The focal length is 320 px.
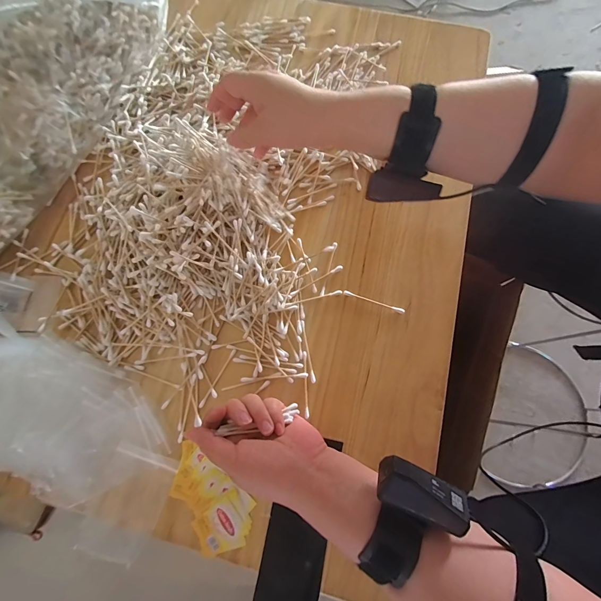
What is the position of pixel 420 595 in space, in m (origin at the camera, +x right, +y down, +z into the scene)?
(0.088, 0.216, 0.233)

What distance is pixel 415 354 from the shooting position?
366mm

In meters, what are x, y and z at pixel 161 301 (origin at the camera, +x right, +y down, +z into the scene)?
(-0.156, 0.001, 0.359)

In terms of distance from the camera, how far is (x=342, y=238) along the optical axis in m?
0.41

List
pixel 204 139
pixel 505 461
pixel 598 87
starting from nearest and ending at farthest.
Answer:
1. pixel 598 87
2. pixel 204 139
3. pixel 505 461

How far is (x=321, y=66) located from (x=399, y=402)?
19.08 inches

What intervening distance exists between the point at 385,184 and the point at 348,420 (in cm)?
25.0

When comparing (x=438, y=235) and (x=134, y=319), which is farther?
(x=438, y=235)

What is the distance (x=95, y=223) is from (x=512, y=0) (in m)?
1.63

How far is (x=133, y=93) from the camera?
440 millimetres

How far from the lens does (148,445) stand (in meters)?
0.34

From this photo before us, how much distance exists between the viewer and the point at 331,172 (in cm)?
43.0

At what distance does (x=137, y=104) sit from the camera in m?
0.45

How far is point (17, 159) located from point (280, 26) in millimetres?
417

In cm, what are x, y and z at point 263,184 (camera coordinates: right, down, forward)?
(-4.8, -14.8, 40.7)

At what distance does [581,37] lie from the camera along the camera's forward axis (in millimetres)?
1095

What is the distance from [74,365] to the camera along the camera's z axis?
345 mm

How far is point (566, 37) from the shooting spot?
109.7 cm

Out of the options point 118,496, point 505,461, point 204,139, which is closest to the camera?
point 118,496

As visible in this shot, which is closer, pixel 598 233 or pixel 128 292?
pixel 128 292

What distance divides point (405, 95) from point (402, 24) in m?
0.34

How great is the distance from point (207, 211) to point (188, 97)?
0.18 meters
